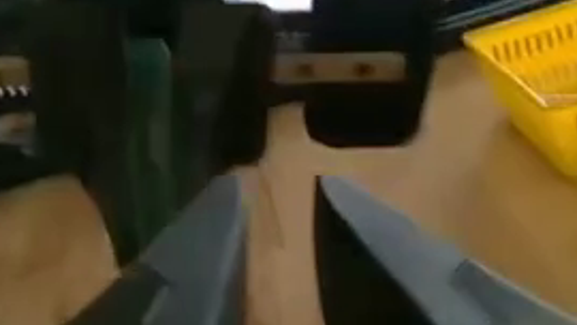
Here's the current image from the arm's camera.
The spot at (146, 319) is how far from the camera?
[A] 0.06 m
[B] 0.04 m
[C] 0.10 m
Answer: A
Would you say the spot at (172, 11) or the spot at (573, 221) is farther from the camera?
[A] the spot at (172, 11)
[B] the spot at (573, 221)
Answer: B
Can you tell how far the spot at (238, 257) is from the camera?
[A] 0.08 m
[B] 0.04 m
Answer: A
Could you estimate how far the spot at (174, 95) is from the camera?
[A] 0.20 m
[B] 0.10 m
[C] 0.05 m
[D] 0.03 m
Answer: A
